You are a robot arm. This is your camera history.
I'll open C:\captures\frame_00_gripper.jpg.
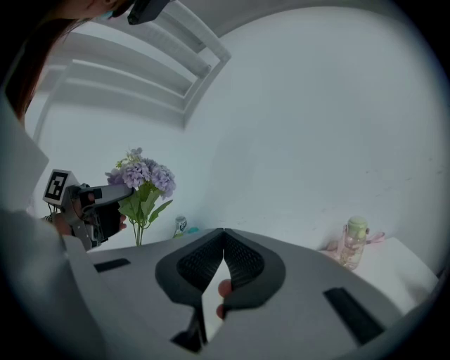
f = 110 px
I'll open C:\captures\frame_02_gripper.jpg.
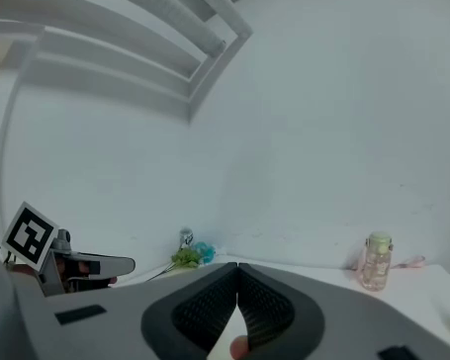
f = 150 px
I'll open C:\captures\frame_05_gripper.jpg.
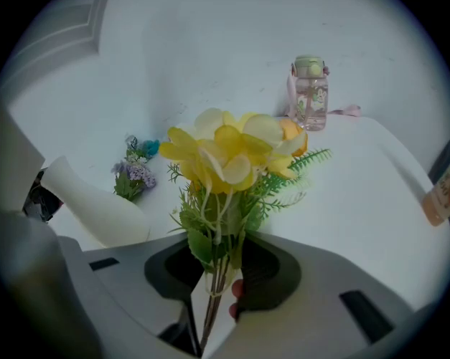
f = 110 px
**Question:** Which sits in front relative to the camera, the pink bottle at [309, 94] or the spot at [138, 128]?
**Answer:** The pink bottle at [309, 94]

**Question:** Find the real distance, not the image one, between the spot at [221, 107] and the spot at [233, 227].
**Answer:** 44.8 cm

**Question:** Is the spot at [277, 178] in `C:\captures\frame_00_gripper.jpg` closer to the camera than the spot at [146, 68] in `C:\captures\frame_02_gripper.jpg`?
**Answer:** Yes

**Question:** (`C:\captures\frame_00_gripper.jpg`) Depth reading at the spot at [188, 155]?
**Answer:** 75.8 cm

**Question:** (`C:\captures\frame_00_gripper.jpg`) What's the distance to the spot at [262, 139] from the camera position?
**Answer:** 46.8 cm

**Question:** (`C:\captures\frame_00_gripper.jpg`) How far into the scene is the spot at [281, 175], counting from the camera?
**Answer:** 42.9 cm

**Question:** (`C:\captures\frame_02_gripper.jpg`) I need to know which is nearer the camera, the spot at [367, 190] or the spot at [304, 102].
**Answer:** The spot at [367, 190]

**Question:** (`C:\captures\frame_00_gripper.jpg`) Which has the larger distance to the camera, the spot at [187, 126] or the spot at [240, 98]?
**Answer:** The spot at [187, 126]

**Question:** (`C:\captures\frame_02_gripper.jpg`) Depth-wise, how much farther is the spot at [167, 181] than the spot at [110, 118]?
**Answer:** 20.3 cm

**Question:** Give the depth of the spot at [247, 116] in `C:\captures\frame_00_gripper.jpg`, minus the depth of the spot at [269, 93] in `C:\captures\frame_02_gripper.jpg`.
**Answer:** -13.0 cm

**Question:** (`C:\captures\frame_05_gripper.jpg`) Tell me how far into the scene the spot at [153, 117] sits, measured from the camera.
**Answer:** 49.7 cm

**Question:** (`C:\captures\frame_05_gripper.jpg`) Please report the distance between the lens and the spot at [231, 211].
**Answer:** 9.1 cm

